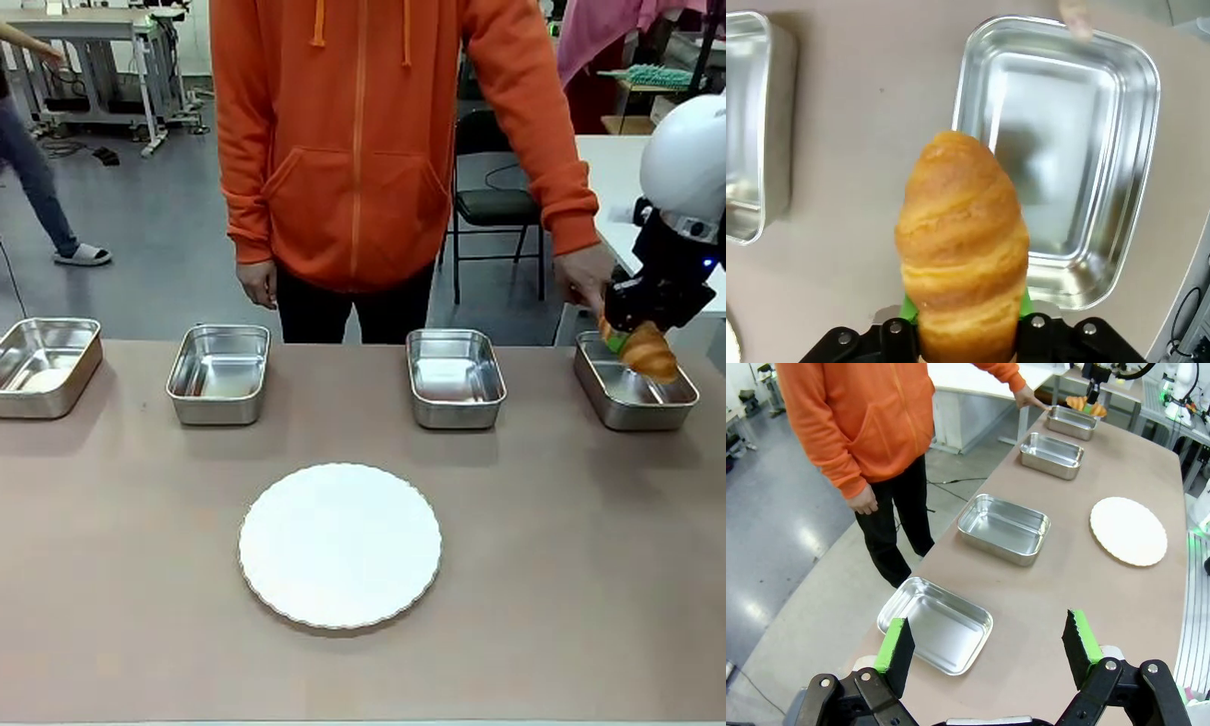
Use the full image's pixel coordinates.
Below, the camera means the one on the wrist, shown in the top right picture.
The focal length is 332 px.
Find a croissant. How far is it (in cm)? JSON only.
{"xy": [963, 251], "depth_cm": 9.9}
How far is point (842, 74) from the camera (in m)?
0.25
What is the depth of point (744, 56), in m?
0.25
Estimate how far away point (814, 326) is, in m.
0.32
